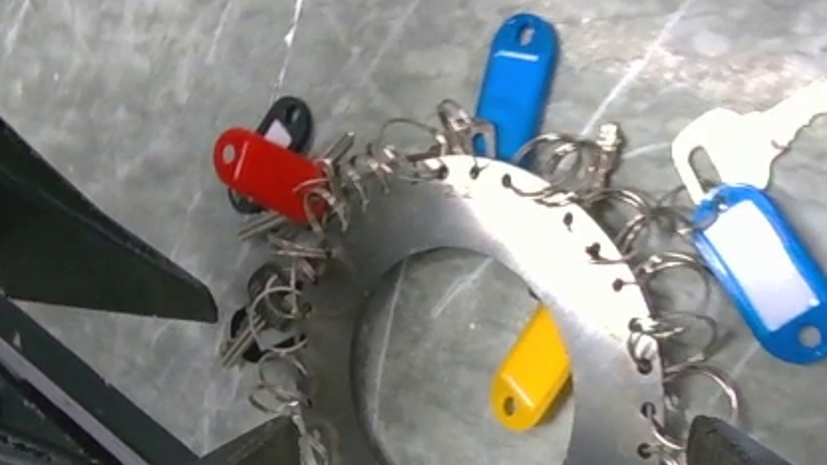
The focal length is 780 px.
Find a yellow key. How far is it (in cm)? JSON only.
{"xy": [533, 376], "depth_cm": 22.9}
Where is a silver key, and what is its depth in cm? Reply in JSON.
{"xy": [740, 144], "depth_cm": 19.7}
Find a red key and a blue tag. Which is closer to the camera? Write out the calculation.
Red key: pixel (277, 177), depth ≈ 27.1 cm
Blue tag: pixel (790, 303), depth ≈ 18.9 cm
Compare the depths: 18.9 < 27.1
Answer: blue tag
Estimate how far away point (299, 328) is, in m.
0.276
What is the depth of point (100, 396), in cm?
36.3
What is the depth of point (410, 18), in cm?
25.1
